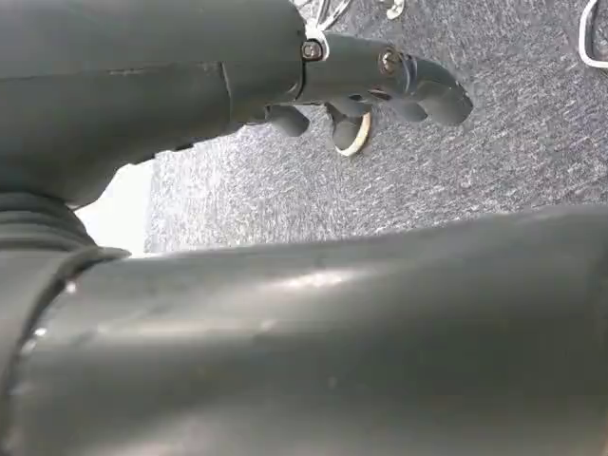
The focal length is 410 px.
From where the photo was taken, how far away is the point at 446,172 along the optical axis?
524 mm

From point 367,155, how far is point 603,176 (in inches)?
12.87

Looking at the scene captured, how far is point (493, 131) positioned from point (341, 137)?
258 mm

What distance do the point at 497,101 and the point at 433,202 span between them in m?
0.154

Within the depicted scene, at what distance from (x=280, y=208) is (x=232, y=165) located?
225 millimetres

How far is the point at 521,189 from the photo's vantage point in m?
0.446

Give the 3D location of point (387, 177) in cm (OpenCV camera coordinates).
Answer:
(12.3, -7.5, 59.1)

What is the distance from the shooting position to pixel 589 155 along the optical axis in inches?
16.01

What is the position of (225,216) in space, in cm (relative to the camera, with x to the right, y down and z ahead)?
(-16.0, -2.5, 86.0)

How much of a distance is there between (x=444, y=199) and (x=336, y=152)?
0.758ft

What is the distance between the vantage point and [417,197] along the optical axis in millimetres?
544

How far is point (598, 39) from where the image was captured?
0.436 metres

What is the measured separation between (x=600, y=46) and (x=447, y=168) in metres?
0.217

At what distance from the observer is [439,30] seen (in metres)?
0.611

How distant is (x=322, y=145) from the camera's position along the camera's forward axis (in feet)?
2.354

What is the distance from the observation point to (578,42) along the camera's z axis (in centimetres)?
45.2

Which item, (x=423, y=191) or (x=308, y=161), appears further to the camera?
(x=308, y=161)

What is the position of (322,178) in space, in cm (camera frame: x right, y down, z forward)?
(3.3, -8.4, 69.0)

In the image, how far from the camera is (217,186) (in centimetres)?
92.3
